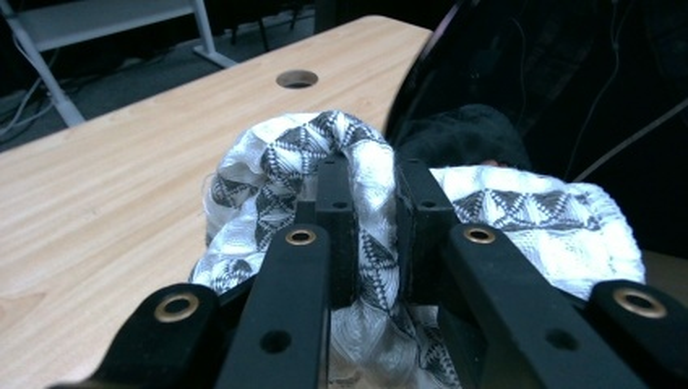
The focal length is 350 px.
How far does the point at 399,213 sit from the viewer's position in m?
0.092

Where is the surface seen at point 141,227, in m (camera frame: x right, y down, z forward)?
(-0.144, 0.023, 0.250)

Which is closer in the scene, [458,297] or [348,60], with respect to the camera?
[458,297]

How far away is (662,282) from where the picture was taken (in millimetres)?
221

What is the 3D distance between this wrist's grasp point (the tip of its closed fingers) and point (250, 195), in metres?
0.036

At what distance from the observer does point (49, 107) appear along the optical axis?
1559 mm

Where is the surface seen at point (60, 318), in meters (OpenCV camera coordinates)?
(-0.163, 0.071, 0.201)

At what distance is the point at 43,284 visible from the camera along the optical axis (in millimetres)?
216

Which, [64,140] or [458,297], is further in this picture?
[64,140]

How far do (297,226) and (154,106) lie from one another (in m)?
0.365

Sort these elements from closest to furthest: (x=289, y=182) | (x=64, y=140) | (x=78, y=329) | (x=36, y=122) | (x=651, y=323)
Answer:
(x=651, y=323), (x=289, y=182), (x=78, y=329), (x=64, y=140), (x=36, y=122)

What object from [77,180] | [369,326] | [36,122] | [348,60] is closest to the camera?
[369,326]

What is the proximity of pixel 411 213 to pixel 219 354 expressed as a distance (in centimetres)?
4.9

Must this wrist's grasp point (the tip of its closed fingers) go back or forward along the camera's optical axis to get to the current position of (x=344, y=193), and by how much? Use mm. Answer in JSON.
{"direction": "back", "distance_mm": 22}

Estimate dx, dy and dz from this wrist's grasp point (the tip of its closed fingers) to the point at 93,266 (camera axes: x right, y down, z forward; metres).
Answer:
(-0.167, 0.051, 0.118)

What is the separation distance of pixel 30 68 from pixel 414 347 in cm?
214.3

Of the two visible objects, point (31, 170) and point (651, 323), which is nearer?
point (651, 323)

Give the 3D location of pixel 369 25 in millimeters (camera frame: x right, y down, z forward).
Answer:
(40, -269, 555)

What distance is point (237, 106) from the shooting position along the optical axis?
37.2 centimetres

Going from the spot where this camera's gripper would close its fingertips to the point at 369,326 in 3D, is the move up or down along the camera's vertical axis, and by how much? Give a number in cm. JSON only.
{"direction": "down", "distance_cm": 3.7}

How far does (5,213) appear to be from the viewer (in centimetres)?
25.9

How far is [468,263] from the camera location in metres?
0.066

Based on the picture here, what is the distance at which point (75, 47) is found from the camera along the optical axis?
5.449 ft

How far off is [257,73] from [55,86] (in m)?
1.595

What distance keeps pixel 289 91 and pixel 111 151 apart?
18.5 cm

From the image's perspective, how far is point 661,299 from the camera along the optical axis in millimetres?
59

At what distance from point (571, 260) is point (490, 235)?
0.030m
